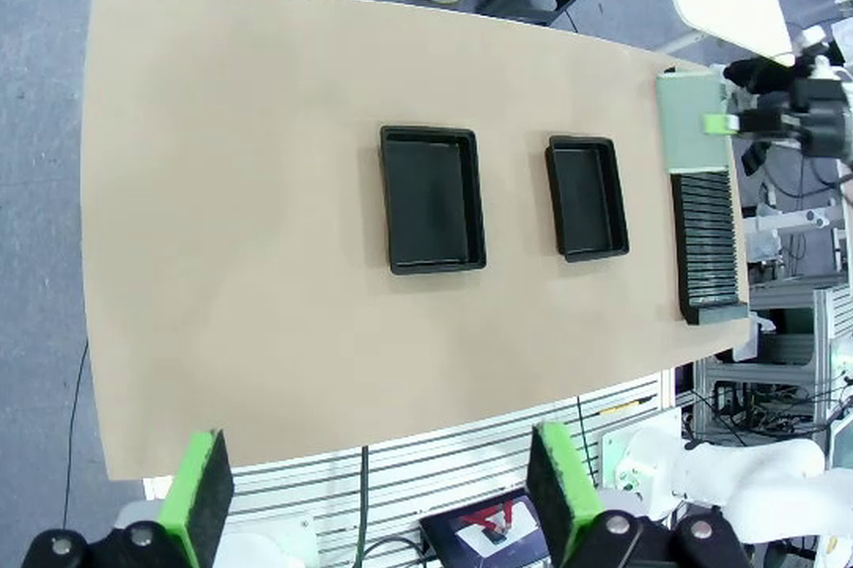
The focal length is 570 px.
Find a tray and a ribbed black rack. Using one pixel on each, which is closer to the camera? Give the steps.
Tray: at (430, 162), depth ≈ 75.4 cm
Ribbed black rack: at (702, 194), depth ≈ 95.4 cm
Depths: 75.4 < 95.4
Closer to the camera: tray
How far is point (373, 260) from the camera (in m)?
0.71
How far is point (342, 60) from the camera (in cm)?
71.3
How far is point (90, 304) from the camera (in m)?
0.58
